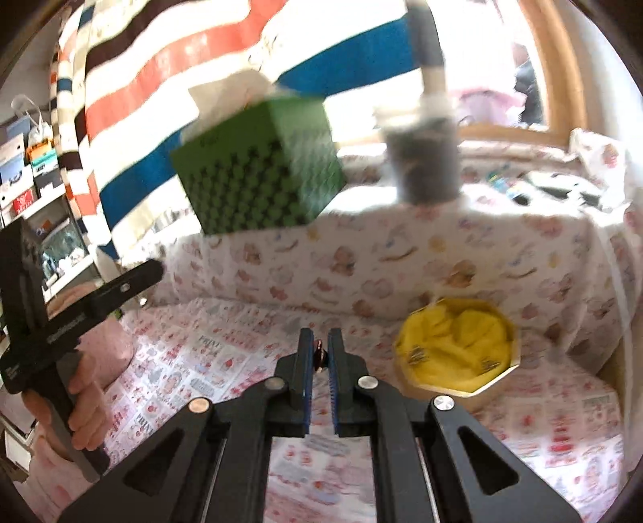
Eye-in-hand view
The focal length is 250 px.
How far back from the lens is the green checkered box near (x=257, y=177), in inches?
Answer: Looks like 9.0 inches.
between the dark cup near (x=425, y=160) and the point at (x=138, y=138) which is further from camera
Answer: That would be the point at (x=138, y=138).
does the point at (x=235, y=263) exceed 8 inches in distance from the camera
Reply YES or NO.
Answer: YES
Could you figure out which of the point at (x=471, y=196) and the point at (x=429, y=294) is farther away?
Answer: That would be the point at (x=429, y=294).
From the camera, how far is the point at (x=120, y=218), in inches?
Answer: Close to 10.8 inches.
